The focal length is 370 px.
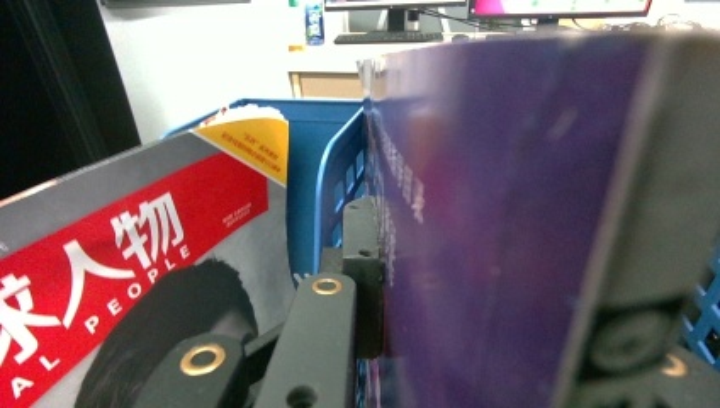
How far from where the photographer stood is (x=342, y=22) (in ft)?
5.496

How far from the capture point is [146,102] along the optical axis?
5.118 feet

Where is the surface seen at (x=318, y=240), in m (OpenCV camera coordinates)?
(-0.016, 0.015, 0.148)

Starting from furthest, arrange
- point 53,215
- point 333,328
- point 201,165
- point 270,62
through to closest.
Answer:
point 270,62, point 201,165, point 53,215, point 333,328

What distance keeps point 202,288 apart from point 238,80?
1382 mm

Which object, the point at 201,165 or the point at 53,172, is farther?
the point at 53,172

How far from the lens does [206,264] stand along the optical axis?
0.195 metres

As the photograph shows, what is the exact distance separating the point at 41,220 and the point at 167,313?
2.75 inches

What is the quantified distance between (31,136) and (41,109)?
4.44 inches

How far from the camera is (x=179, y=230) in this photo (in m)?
0.175

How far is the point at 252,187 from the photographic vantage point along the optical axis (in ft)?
0.691

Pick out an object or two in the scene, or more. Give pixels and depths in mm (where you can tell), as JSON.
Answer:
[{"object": "purple magazine", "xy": [510, 170]}, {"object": "rack", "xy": [315, 160]}, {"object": "red-and-grey magazine", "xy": [128, 247], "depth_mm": 154}]

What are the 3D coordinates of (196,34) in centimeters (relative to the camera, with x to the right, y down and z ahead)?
(-60.7, -63.1, 136.8)

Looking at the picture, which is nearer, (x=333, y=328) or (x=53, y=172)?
(x=333, y=328)

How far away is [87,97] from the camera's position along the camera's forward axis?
131.0cm

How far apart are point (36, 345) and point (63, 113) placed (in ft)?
4.983

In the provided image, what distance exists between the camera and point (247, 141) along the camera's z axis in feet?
0.635

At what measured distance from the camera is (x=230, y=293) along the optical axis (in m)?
0.214
